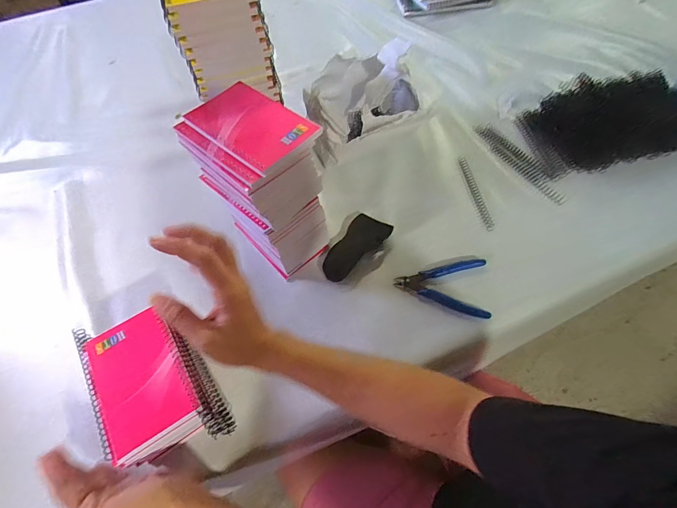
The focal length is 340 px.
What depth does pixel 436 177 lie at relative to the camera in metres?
0.573

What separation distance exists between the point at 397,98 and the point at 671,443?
0.569 m

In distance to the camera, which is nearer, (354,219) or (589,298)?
(589,298)

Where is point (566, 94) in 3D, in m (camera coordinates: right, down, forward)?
(0.391, -0.273, 0.589)

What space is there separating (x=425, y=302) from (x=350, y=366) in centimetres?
16.2

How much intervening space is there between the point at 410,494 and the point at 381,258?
1.071 feet

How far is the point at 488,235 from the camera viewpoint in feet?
1.626

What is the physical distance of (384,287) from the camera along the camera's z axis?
46.8cm

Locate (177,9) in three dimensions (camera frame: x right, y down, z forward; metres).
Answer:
(-0.159, -0.241, 0.337)

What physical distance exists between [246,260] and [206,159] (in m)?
0.186

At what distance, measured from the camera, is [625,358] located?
1216 mm

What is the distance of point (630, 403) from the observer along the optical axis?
4.411 ft

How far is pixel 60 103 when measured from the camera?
0.721m

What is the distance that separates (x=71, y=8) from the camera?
881 millimetres

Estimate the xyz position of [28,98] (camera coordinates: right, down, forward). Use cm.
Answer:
(-66.1, -33.1, 72.7)

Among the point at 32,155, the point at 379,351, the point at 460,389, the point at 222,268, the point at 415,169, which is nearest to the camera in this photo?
the point at 222,268

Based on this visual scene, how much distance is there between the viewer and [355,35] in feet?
2.516

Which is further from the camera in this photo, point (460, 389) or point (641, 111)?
point (641, 111)

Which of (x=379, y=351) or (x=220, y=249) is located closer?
(x=220, y=249)

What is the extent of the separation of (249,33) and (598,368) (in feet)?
5.117

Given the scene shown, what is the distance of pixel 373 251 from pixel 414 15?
2.090 feet

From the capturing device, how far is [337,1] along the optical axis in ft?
2.773

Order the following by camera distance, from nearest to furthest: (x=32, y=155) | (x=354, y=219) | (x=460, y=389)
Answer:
(x=460, y=389) → (x=354, y=219) → (x=32, y=155)
